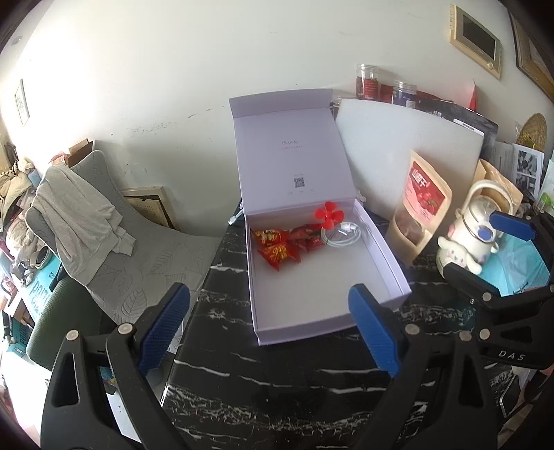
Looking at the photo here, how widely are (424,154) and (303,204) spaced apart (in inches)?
10.03

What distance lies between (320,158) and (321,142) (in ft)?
0.123

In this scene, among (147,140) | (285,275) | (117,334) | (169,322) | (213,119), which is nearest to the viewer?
(117,334)

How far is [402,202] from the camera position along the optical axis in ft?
1.073

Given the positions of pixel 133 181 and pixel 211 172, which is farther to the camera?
pixel 133 181

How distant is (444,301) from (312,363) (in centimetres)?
25.6

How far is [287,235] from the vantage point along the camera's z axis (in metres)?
0.389

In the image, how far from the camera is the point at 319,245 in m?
0.387

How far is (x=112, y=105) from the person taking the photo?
581 millimetres

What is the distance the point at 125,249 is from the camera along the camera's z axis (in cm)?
70.4

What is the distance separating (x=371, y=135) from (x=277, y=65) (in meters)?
0.319

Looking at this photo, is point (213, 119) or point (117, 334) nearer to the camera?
point (117, 334)

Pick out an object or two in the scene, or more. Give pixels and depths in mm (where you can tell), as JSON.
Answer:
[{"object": "red fan", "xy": [328, 215], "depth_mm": 384}, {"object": "coiled white cable", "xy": [341, 239]}, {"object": "black marbled bench", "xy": [294, 381], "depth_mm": 222}]

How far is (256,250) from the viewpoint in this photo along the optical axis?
0.393 m

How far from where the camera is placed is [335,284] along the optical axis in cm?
32.6

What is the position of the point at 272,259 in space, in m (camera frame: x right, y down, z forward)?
(0.004, 0.062, 0.350)

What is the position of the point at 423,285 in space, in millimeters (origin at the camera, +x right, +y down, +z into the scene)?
(274, 113, 293)

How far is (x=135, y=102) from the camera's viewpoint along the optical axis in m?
0.573
